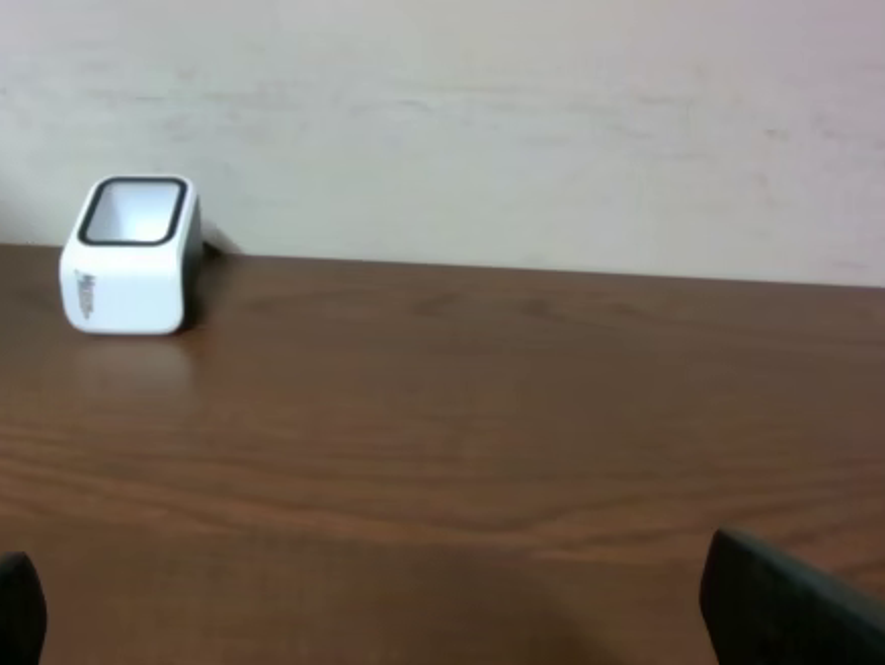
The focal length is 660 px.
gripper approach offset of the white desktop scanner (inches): 15
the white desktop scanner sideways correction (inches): left 6
